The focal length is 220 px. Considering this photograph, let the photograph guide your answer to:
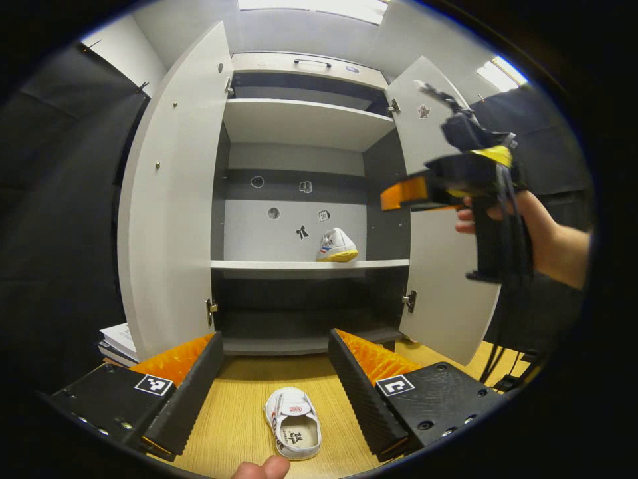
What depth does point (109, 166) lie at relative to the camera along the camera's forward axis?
49.1 cm

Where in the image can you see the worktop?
(238, 406)

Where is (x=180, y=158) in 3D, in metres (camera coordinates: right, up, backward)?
(-0.166, 0.118, -0.203)

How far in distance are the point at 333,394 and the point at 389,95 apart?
0.872 m

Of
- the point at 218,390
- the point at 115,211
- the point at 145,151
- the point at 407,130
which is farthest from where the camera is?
the point at 115,211

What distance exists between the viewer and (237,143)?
61.4cm

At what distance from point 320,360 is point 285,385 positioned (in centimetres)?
14.7

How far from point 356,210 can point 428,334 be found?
50.1 cm

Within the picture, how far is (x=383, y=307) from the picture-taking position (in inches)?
21.82

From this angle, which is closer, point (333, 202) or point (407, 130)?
point (407, 130)

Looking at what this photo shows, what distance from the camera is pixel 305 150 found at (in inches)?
26.52

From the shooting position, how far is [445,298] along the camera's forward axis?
341 mm

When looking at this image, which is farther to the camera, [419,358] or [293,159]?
[293,159]

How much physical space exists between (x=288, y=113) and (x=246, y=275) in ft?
1.776

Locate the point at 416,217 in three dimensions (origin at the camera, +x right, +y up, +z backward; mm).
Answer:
(224, 57, -448)

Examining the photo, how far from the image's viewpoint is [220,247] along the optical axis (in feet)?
1.863

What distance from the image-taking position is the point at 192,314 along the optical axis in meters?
0.248

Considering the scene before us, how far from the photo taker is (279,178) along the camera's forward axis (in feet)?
2.147

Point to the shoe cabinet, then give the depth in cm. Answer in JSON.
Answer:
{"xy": [301, 123], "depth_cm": 51.7}
